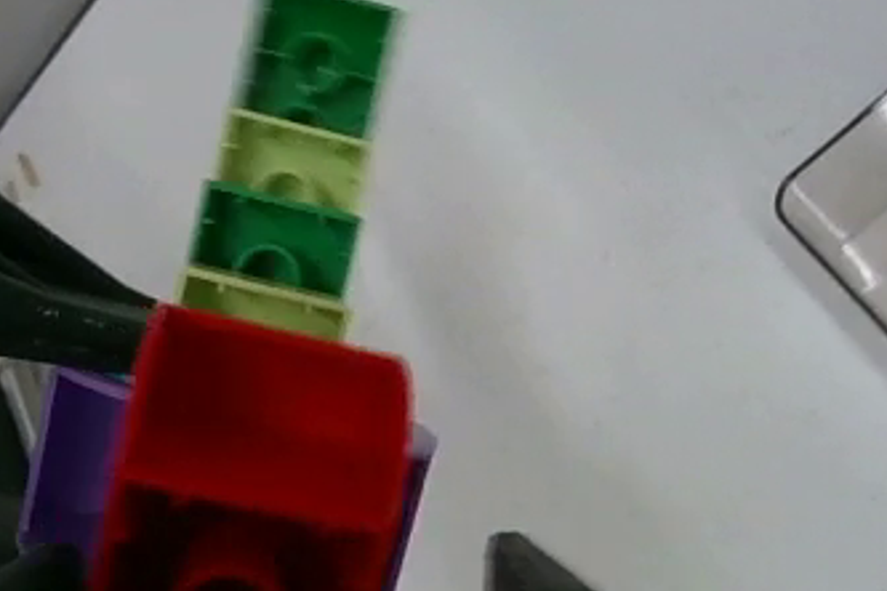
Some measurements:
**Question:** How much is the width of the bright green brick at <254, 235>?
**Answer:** Approximately 12 mm.

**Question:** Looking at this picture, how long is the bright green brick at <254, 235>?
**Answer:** Approximately 23 mm.

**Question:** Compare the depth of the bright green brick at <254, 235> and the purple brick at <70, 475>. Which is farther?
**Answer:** The purple brick.

